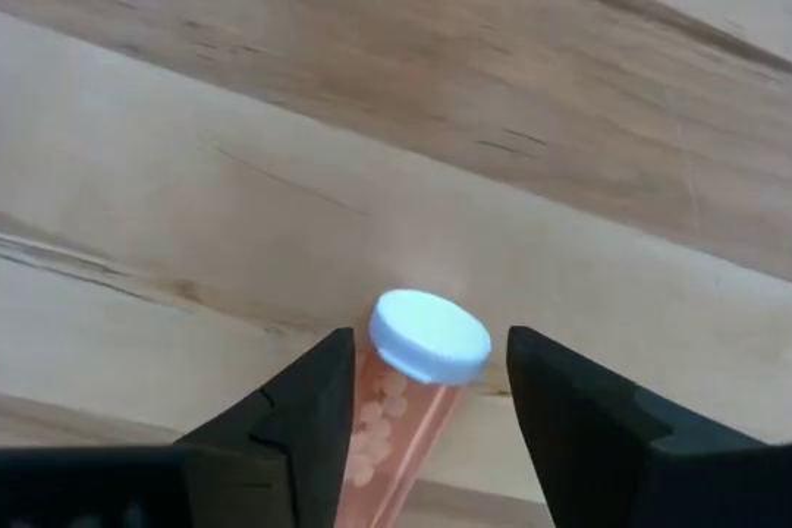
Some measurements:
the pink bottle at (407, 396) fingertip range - 18mm
